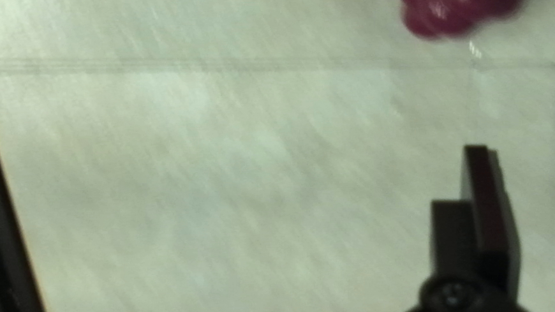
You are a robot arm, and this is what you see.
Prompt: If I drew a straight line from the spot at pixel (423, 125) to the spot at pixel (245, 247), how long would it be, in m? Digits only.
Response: 0.088

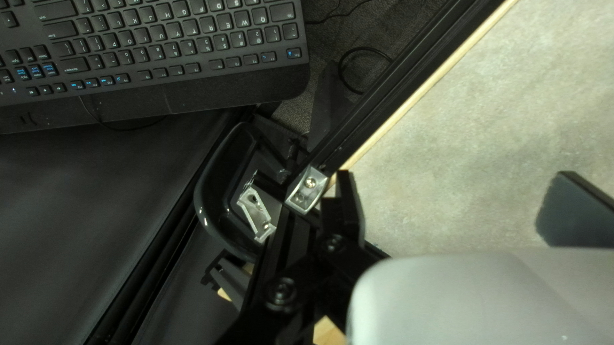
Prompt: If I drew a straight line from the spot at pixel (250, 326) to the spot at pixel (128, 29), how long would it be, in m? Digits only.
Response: 0.389

